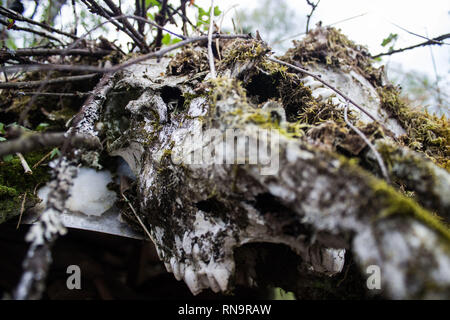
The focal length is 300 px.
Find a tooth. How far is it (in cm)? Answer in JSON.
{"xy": [191, 280], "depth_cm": 18.2}
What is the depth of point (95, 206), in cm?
25.0
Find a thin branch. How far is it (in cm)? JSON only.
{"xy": [327, 85], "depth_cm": 20.5}
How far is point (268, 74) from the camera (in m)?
0.216
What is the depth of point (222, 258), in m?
0.179
